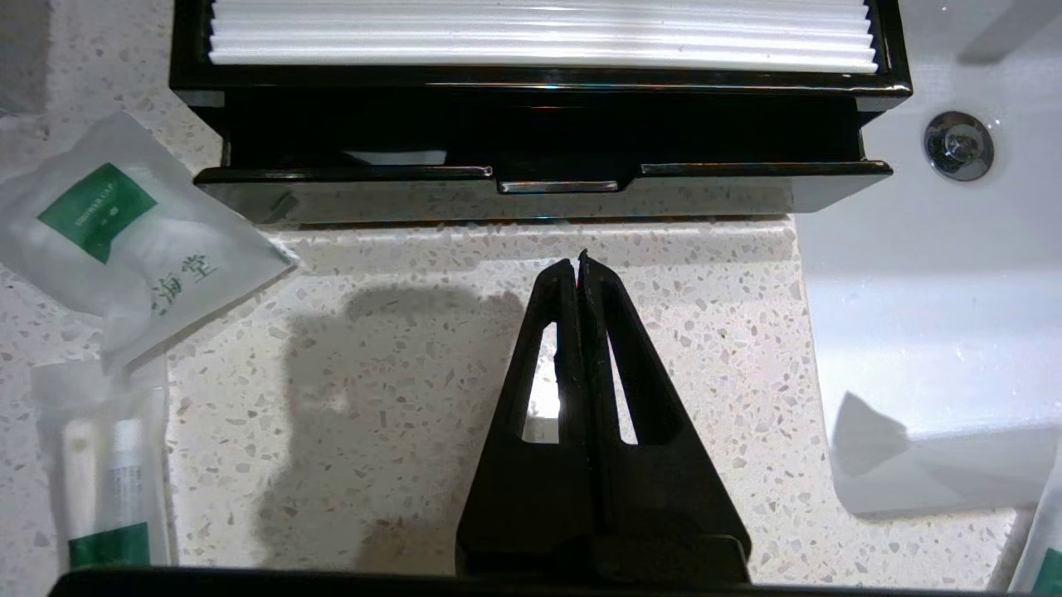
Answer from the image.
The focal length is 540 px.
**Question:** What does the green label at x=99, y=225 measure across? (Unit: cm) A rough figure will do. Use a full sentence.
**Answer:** To fit around the green label at x=99, y=225, the fingers should spread 3 cm.

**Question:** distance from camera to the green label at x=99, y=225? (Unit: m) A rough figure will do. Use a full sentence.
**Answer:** Measured from the camera, the green label at x=99, y=225 is 0.18 m away.

